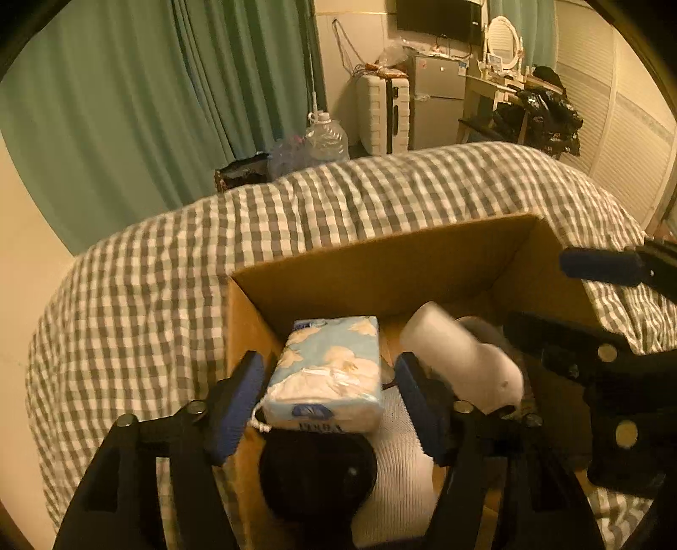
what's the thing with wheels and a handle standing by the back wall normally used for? It's a suitcase, used for carrying clothes and belongings when travelling.
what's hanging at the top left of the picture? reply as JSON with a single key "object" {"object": "green curtain"}
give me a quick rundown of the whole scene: An open cardboard box holding a plastic-wrapped pack, a white cylindrical item and a round black object sits on a checked bedspread, with black gripper parts in the foreground. Behind the bed there are green curtains, a large clear plastic bottle, a white suitcase and a small grey fridge. A dressing table with an oval mirror stands further right, next to pale louvred doors.
Going by depth from the camera, is pixel (353,304) the nearer one relative to the blue tissue pack near (330,372)? No.
Depth order question: does the checked bedspread near (148,296) come after the white ribbed cloth near (397,460) going away from the camera? Yes.
